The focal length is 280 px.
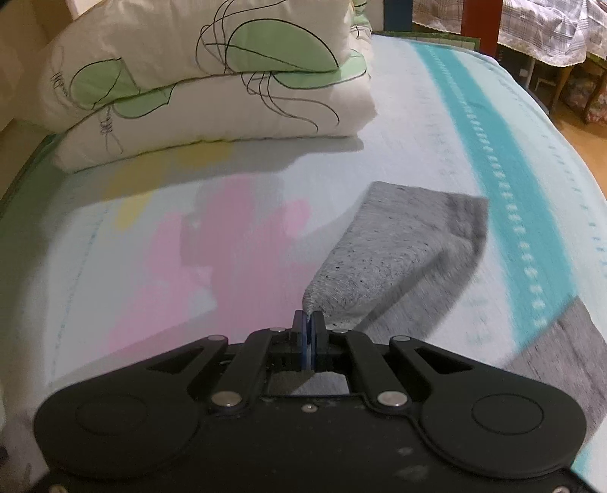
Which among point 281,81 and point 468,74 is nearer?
point 281,81

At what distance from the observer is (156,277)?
0.299m

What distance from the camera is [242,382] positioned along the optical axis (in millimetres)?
63

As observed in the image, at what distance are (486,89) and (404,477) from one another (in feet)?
2.212

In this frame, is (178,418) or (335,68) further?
(335,68)

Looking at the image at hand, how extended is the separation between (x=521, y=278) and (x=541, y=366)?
9.9cm

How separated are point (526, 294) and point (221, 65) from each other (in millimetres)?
429

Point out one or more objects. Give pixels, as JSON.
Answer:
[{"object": "grey pants", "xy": [394, 250]}]

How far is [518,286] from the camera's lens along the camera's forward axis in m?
0.240

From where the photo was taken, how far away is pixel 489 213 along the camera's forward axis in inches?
11.53

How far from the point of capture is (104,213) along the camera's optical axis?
383 mm

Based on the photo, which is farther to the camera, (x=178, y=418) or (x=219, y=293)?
(x=219, y=293)

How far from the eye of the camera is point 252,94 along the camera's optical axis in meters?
0.312

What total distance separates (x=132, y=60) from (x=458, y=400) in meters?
0.437

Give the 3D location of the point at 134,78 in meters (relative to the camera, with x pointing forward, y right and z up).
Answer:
(0.273, -0.235, 0.234)

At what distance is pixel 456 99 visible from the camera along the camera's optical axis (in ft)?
1.431

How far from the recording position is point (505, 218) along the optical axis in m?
0.287

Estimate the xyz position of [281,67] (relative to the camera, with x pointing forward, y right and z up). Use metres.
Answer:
(0.287, -0.035, 0.221)
